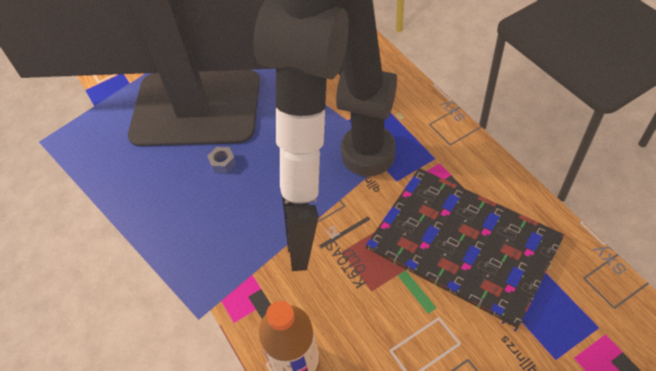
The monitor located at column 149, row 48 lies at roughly 93.8 cm from the camera.
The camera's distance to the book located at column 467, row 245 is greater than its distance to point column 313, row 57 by 33.1 cm.
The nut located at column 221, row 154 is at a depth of 101.8 cm.
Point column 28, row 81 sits 248.8 cm from the camera.
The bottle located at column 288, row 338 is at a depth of 69.9 cm.
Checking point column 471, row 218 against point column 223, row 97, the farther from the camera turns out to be point column 223, row 97.
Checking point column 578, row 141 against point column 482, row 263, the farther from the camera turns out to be point column 578, row 141.
